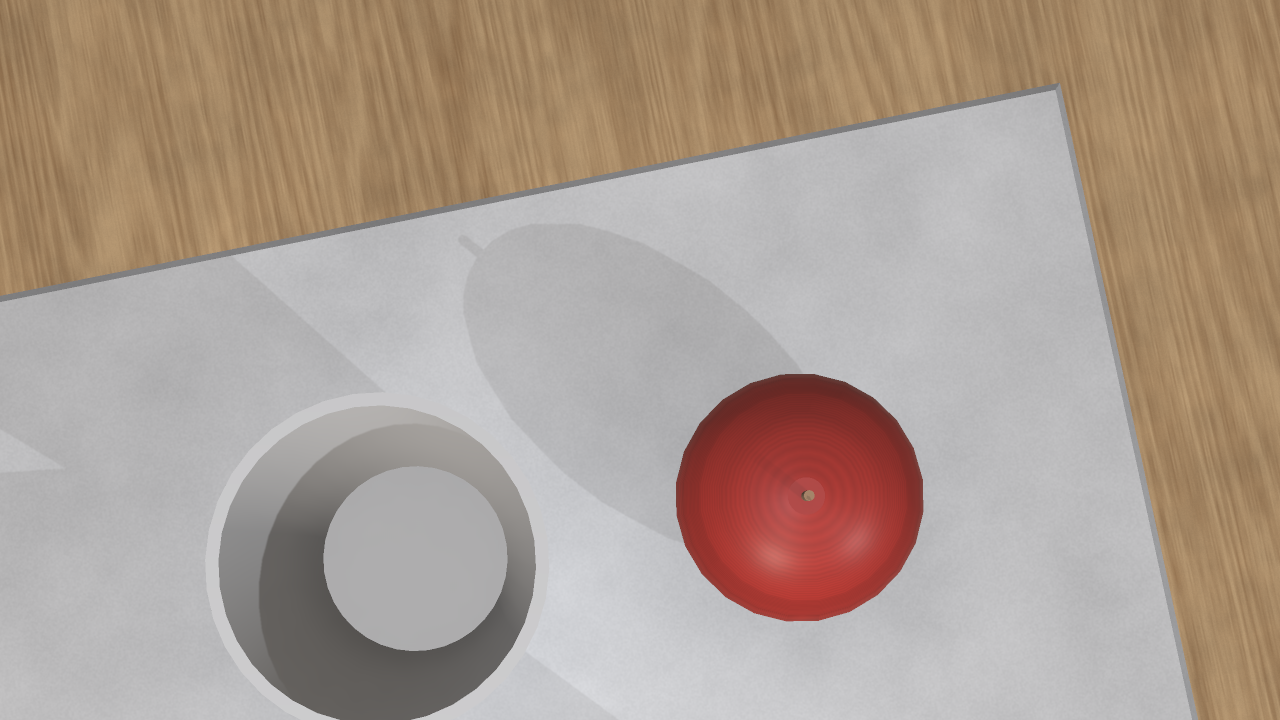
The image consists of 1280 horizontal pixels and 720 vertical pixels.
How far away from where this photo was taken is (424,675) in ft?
1.91

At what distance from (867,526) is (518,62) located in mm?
934

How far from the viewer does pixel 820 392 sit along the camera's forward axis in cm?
57.9

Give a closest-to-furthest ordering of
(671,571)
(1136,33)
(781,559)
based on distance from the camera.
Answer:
(781,559) < (671,571) < (1136,33)

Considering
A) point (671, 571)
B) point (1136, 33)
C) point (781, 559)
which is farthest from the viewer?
point (1136, 33)

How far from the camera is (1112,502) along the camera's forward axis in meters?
0.62

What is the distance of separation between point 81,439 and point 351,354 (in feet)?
0.25

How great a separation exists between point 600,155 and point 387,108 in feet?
0.45

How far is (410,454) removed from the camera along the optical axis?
60.1 centimetres

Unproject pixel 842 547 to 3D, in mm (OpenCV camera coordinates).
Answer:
(49, 45, 568)

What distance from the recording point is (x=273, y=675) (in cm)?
53.6

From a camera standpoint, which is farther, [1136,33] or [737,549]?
[1136,33]

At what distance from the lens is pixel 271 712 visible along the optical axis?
62.0 cm

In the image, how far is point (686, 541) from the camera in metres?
0.59

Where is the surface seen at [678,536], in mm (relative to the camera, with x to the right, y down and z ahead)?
(10, 47, 623)

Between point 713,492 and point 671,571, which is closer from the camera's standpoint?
point 713,492

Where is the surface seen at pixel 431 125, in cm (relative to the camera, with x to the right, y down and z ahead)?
(-13.0, -14.6, 146.4)

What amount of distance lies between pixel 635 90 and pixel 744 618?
876 millimetres

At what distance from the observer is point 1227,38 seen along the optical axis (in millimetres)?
1465

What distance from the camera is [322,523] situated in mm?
612

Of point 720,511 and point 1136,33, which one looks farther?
point 1136,33

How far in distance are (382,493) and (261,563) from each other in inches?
2.43

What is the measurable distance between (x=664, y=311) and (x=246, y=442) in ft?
0.38
